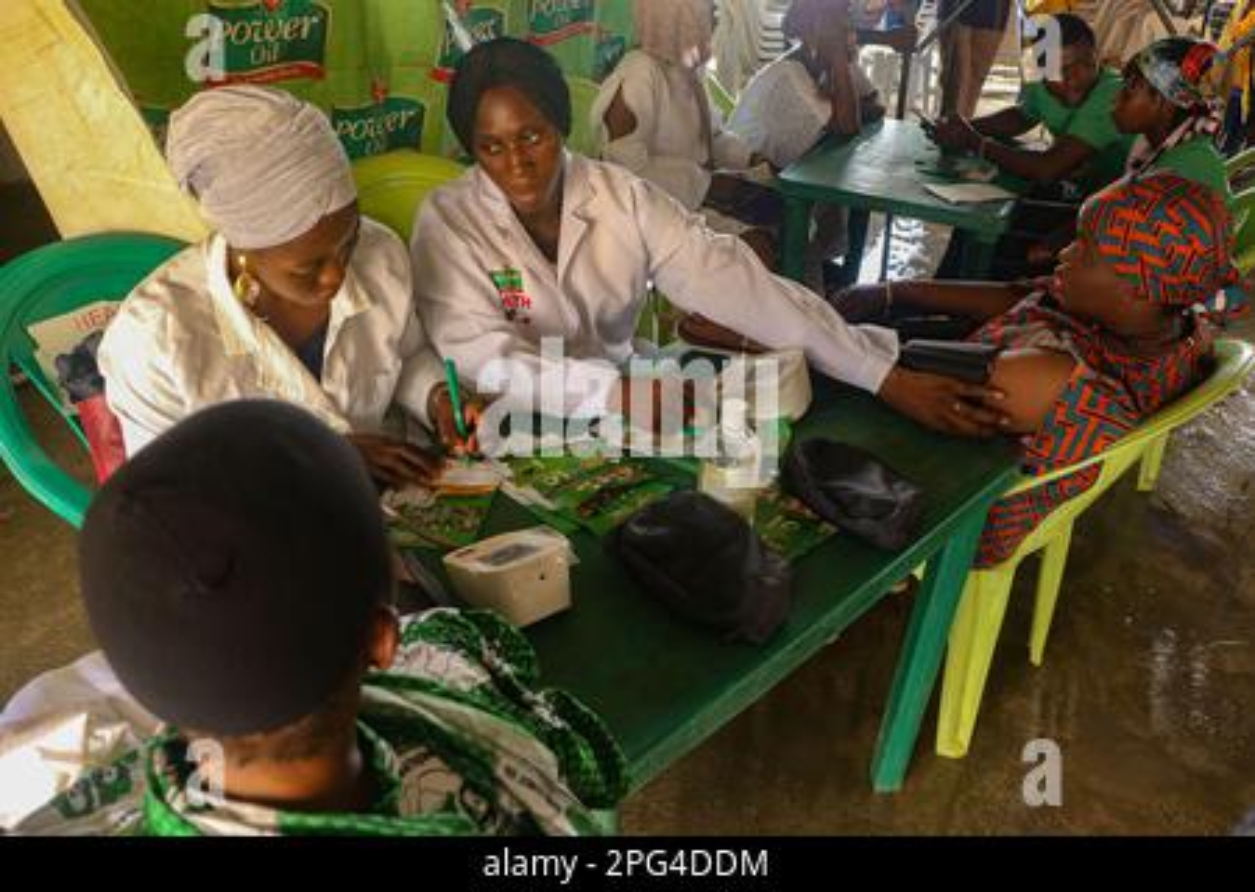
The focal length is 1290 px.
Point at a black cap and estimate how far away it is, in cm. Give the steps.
Location: (235, 570)
Edge pixels: (185, 726), (288, 405)
Size in the image = √((288 - 185)² + (726 - 405)²) = 337 px
Actual size ≈ 23.5 cm
Distance from the camera = focal length · actual size / size in the image = 1290 · 23.5 / 337 = 90.0 cm
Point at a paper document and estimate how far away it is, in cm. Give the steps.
Location: (969, 193)
Edge pixels: (924, 188), (1013, 193)
Size in the image = √((1013 - 924)² + (193 - 188)²) = 89 px
Actual size ≈ 19.0 cm
Distance from the camera = focal length · actual size / size in the image = 1290 · 19.0 / 89 = 275.4 cm
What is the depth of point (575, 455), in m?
1.62
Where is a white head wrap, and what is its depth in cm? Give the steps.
Location: (257, 163)
Edge pixels: (171, 118), (347, 204)
Size in the image = √((347 - 171)² + (204 - 118)²) = 196 px
Actual size ≈ 22.4 cm
Distance from the camera = focal length · actual size / size in the image = 1290 · 22.4 / 196 = 147.4 cm
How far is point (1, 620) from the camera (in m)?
2.37
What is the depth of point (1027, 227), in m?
2.94
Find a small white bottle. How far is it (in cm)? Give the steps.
Location: (734, 461)
Edge pixels: (734, 400), (734, 508)
Size in the image = 508 - 400 = 108 px
Actual size ≈ 12.5 cm
Distance from the camera = focal length · actual size / size in the image = 1290 · 12.5 / 108 = 149.3 cm
